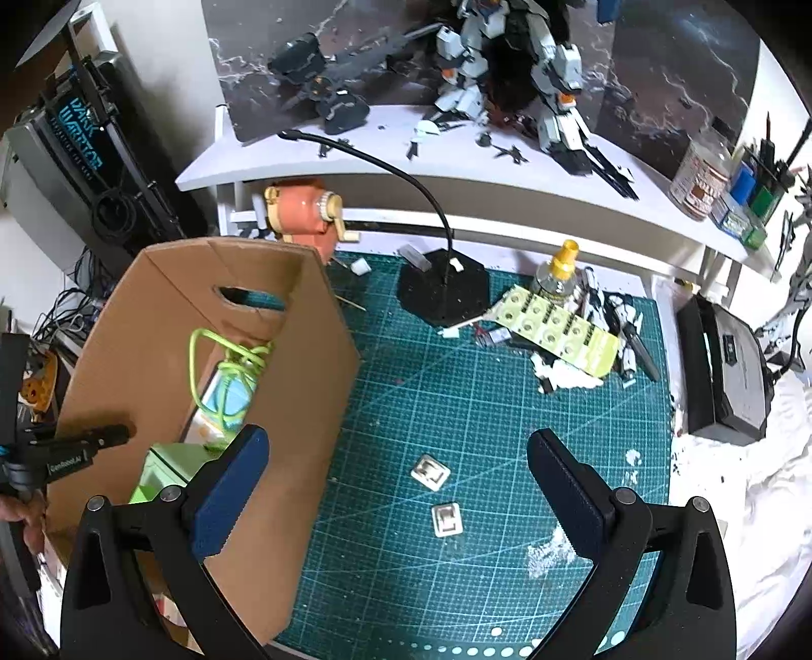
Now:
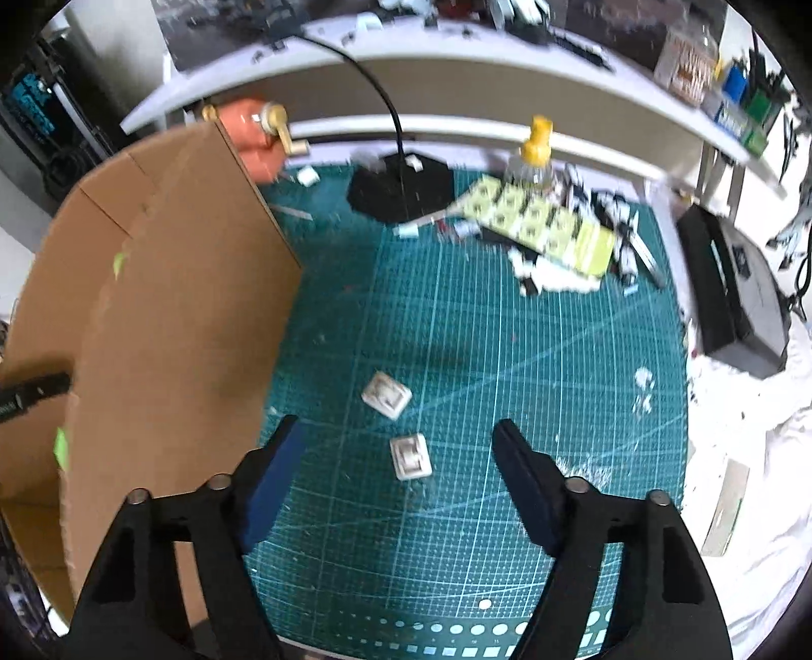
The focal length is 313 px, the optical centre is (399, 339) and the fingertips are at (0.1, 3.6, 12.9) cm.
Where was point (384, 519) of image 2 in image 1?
[423, 566]
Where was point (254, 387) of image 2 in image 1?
[317, 460]
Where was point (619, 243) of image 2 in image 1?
[623, 344]
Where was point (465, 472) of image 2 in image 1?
[487, 532]
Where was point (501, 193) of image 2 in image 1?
[529, 303]
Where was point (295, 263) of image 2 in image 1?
[354, 353]
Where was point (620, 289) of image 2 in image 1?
[620, 384]
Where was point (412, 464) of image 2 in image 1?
[449, 525]
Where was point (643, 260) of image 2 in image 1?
[642, 357]
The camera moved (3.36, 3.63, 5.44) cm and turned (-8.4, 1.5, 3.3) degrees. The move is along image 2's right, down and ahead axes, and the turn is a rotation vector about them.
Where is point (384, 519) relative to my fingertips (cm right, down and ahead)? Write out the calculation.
In image 1: (423, 566)
Lens distortion: too large to triangulate
Estimated depth ≈ 18.2 cm
Right of the camera ≈ -1.0 cm
Down from the camera ≈ 11.9 cm
Offset = (right, down, depth) − fingertips = (-1.0, 11.9, 18.2) − (0.1, 3.6, 12.9) = (-1.1, 8.3, 5.3) cm
Between the fingers? no
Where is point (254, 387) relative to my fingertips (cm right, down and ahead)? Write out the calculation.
In image 1: (317, 460)
Lens distortion: too large to triangulate
Estimated depth ≈ 20.0 cm
Right of the camera ≈ -10.1 cm
Down from the camera ≈ 3.4 cm
Offset = (right, down, depth) − fingertips = (-10.1, 3.4, 20.0) − (0.1, 3.6, 12.9) = (-10.2, -0.2, 7.1) cm
Between the fingers? no
